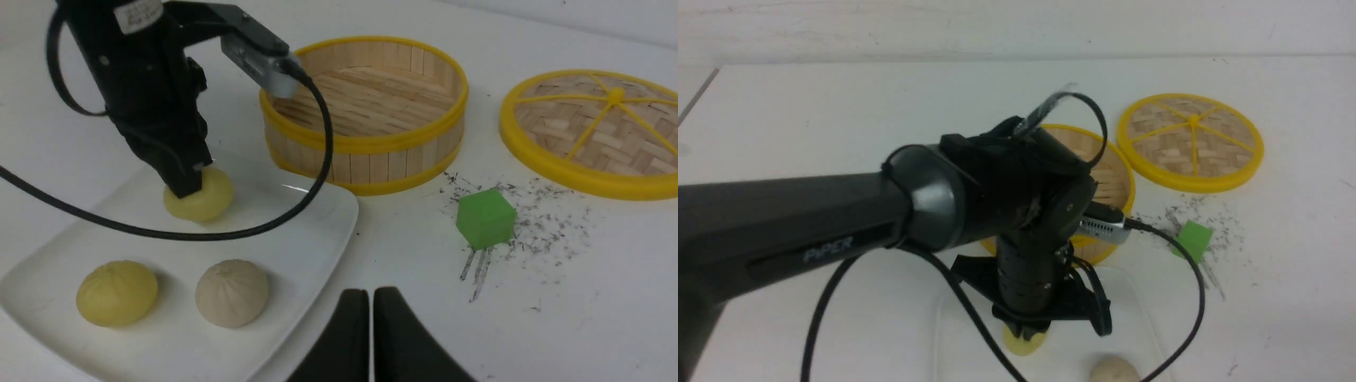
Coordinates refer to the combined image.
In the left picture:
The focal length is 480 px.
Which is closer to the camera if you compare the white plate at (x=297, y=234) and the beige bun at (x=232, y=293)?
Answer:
beige bun
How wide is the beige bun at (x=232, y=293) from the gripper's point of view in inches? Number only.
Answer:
2.2
